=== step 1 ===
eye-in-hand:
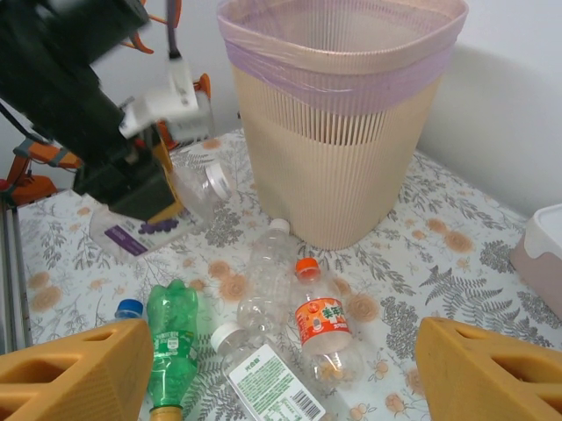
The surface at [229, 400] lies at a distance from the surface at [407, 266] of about 29.7 cm.
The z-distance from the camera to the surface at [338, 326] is 37.5 cm.
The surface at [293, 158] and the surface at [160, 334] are 25.1 cm apart.
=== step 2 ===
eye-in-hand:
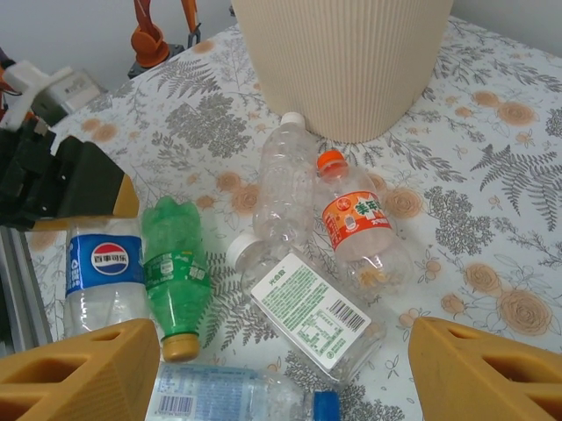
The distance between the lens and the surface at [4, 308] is 37.8 cm.
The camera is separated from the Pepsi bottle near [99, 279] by 25.5 cm.
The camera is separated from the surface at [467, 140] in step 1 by 64.7 cm.
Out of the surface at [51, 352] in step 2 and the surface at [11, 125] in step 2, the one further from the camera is the surface at [11, 125] in step 2.
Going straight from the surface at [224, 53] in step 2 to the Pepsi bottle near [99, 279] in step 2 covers 47.4 cm.
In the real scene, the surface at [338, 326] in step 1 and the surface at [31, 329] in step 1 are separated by 39.7 cm, point to point.
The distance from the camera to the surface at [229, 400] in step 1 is 37.9 cm.
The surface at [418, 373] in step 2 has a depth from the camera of 9.0 cm.
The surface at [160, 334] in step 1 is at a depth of 37.3 cm.
